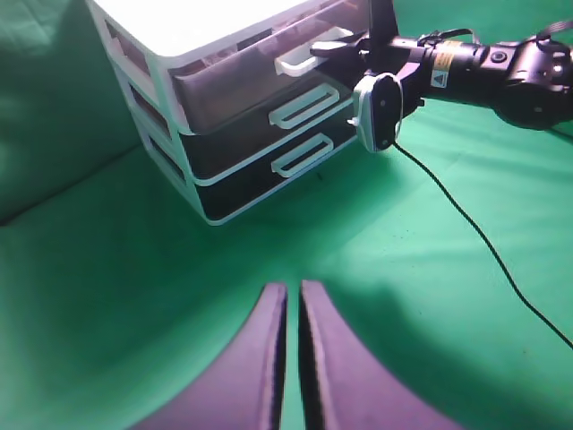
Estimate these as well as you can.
Operator: Checking: how far is the drawer near [269, 75] from my camera right now?
A: 54.9 cm B: 39.2 cm
Robot: A
Operator: The drawer near [269, 75] from the point at [294, 412], distance?
A: 18.9 cm B: 40.0 cm C: 27.5 cm D: 58.2 cm
Robot: B
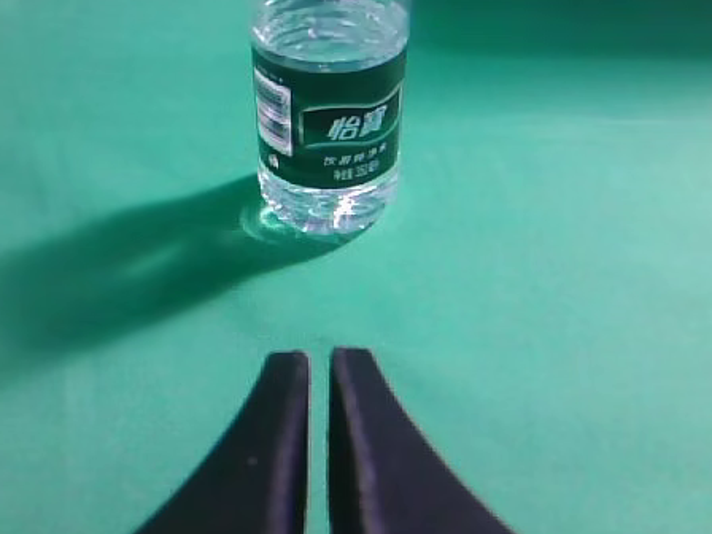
Operator: Checking: how far is the counter near [626, 328] from my camera right now?
A: 117.2 cm B: 58.8 cm C: 14.8 cm D: 29.5 cm
Robot: D
Operator: The counter near [626, 328] from the point at [223, 442], distance?
A: 59.7 cm B: 23.4 cm C: 95.4 cm D: 37.3 cm
Robot: B
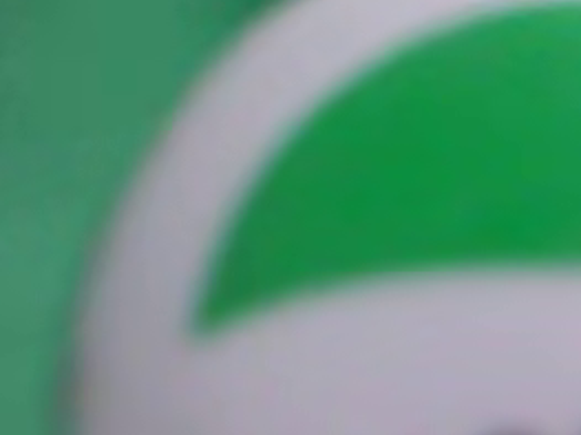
Operator: Checking: how far is the point at [76, 51] from my camera right now?
A: 100.9 cm B: 53.8 cm
Robot: B
Operator: The point at [29, 358] from the point at [25, 186], distance?
A: 8.5 cm B: 31.8 cm C: 16.5 cm D: 61.4 cm
Robot: A
